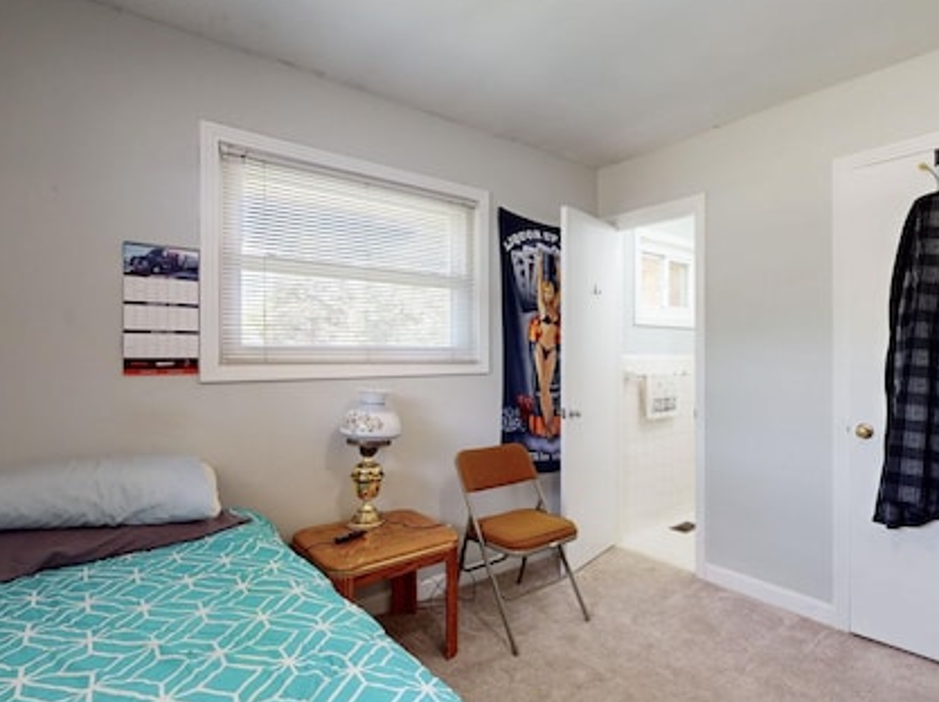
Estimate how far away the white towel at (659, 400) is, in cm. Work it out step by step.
Edges: (661, 374), (661, 419)
Actual span: about 33.1 cm
Span in the image = 419 - 374 = 45 px
Focal length: about 540 px
Distance from the camera = focal length * actual span / span in the image = 540 * 33.1 / 45 = 397.2 cm
